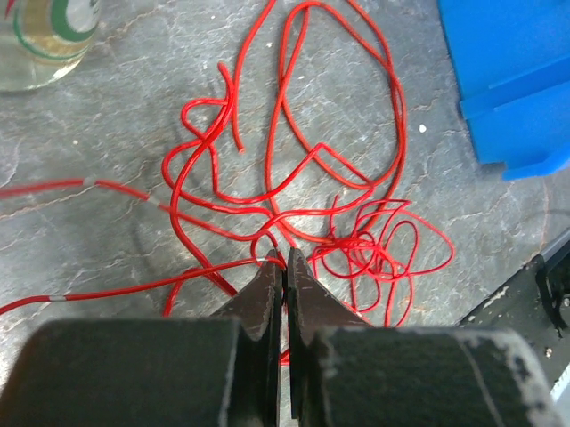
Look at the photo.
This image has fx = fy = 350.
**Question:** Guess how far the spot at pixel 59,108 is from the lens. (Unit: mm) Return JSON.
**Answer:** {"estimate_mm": 140}

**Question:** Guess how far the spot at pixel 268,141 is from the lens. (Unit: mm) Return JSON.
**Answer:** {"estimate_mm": 186}

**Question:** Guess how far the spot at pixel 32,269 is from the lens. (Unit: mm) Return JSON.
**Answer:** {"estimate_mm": 129}

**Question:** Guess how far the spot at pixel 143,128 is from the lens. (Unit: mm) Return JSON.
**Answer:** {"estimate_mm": 157}

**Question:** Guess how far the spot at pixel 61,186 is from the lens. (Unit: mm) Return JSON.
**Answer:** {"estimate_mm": 137}

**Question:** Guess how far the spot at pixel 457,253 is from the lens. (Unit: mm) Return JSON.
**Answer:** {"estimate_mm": 273}

